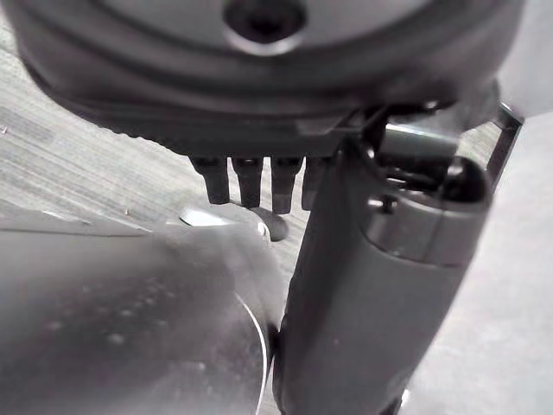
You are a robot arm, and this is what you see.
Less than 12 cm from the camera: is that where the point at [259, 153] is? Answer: Yes.
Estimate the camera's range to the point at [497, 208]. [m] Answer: 0.72 m.
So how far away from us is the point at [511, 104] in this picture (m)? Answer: 0.73 m.
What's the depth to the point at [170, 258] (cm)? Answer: 11 cm.
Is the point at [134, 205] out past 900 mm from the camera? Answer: No.
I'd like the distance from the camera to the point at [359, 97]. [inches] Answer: 2 in.
